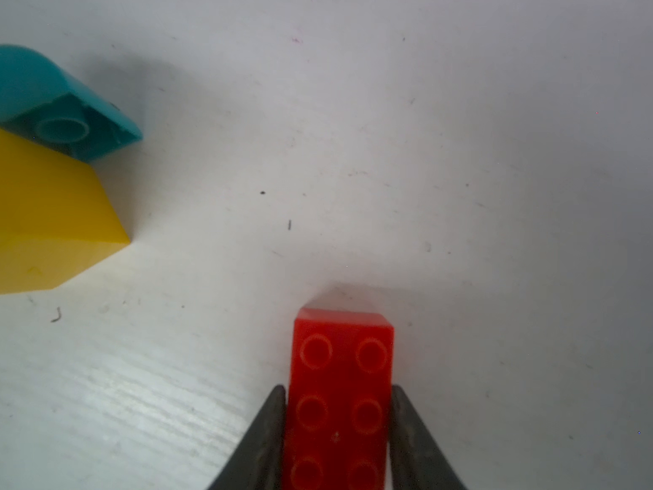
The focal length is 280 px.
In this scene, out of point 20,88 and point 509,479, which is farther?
point 509,479

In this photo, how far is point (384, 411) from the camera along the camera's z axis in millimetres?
83

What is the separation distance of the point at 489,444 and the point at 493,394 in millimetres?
17

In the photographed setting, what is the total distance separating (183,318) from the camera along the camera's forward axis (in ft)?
0.34

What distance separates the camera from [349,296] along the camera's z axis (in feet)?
0.35

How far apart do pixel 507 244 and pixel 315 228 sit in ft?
0.25

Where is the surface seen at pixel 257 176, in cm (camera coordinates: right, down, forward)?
(-2.5, -2.4, 10.5)

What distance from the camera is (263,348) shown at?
104mm

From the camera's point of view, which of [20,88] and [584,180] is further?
[584,180]

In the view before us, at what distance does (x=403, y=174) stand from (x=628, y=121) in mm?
99

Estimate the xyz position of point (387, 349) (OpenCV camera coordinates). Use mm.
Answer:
(18, 29, 84)

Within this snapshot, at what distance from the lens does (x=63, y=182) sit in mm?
86

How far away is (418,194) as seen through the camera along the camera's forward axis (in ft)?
0.35

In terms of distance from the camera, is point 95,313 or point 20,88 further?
point 95,313

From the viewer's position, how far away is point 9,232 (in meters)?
0.06

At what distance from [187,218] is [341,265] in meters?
0.06

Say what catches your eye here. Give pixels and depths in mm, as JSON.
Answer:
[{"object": "long red plastic brick", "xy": [341, 352], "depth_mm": 83}]

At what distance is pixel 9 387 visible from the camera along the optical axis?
0.10 meters
